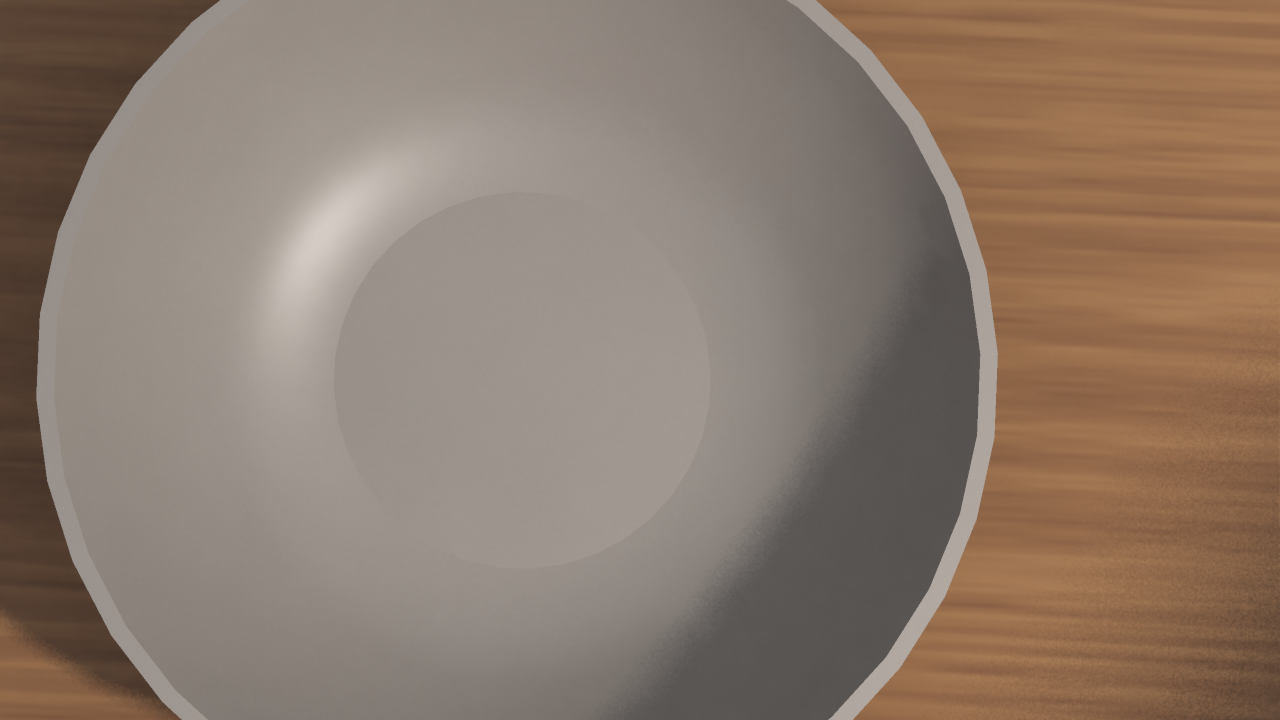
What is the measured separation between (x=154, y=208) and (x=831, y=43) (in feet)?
0.401

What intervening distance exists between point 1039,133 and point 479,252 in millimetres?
104

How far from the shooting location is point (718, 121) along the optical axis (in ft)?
3.071

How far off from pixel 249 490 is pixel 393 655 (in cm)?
3.9

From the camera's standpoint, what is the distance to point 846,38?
90.1 cm

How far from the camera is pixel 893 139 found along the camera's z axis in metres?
0.908

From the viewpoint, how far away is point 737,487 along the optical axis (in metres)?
0.945

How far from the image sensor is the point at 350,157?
37.08 inches

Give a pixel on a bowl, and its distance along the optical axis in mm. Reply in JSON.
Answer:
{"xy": [517, 364], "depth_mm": 947}

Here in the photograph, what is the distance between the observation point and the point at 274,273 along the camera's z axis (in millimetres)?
943

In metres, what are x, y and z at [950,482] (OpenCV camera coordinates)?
(0.054, 0.021, 0.906)

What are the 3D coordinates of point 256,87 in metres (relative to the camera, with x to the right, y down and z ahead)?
(-0.067, -0.048, 0.923)

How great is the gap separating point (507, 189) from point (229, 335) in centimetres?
5.7

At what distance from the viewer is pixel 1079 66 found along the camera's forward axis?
3.125 ft

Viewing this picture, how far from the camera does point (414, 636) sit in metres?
0.940
